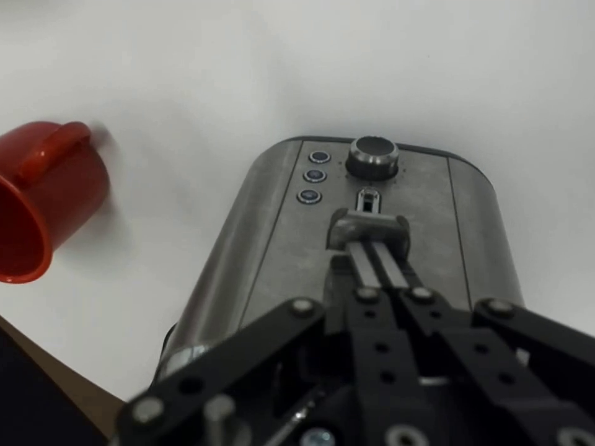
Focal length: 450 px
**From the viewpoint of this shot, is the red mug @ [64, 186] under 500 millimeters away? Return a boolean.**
true

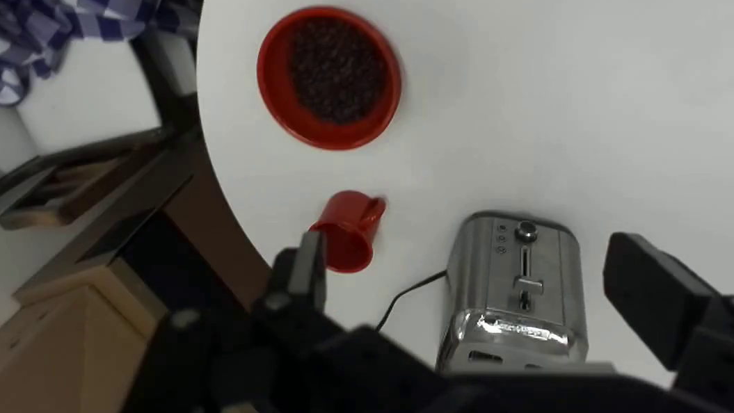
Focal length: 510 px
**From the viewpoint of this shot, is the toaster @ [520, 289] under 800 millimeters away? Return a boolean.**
true

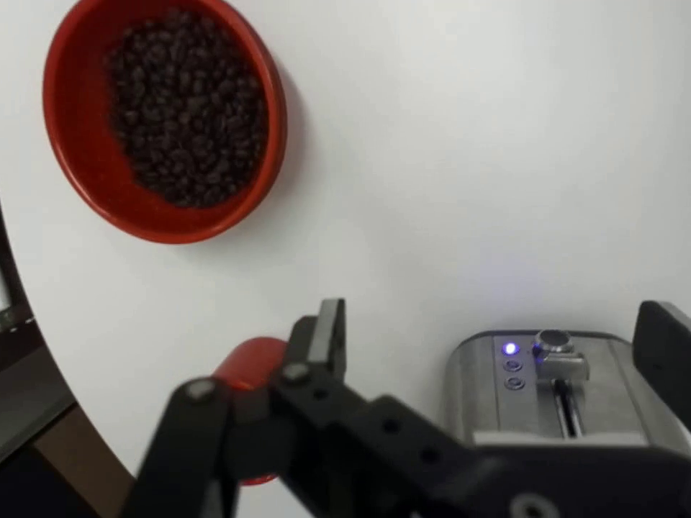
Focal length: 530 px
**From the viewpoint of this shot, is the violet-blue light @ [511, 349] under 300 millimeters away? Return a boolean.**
false

